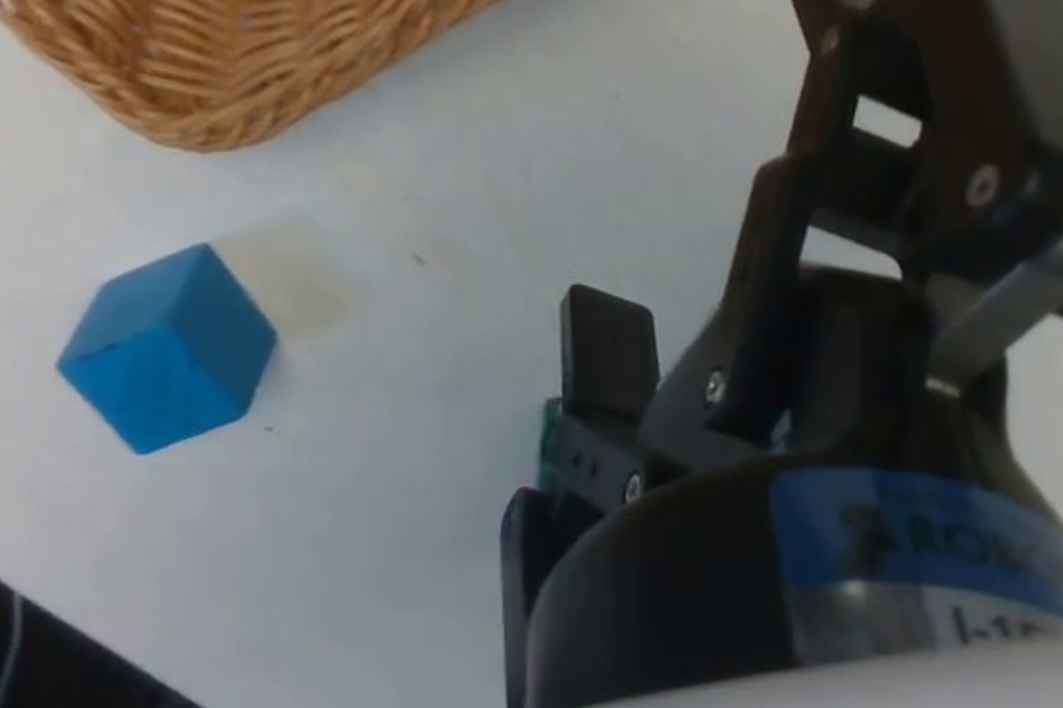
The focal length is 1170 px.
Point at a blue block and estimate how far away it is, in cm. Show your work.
Location: (166, 353)
Opposite edges: (97, 407), (246, 295)
Size in pixels = sqrt((246 - 97)^2 + (407 - 295)^2) = 186 px
Physical size ≈ 6.7 cm
Distance = focal length * physical size / size in pixels = 1170 * 6.7 / 186 = 42.1 cm
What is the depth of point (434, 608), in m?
0.558
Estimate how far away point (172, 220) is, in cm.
43.5
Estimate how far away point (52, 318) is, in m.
0.467
